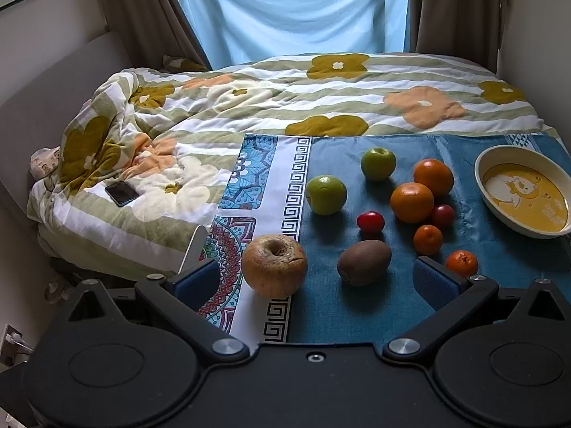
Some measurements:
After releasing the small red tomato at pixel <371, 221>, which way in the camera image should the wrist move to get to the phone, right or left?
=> Left.
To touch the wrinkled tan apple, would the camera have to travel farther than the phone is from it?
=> No.
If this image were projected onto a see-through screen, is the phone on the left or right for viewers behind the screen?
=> Right.
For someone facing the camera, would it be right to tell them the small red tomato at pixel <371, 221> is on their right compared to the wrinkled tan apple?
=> No.
